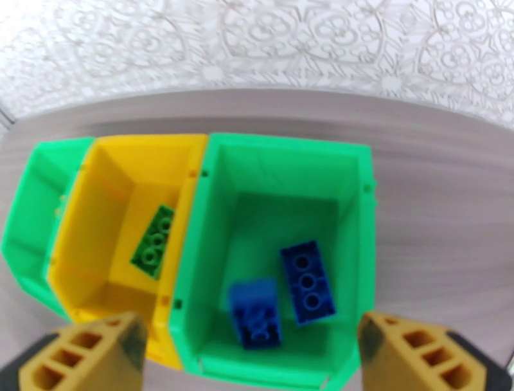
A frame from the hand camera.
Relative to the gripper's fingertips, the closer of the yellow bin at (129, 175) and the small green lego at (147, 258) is the small green lego.
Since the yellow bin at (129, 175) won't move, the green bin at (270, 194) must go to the left in the image to meet it.
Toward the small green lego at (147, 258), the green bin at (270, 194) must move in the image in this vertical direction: down.
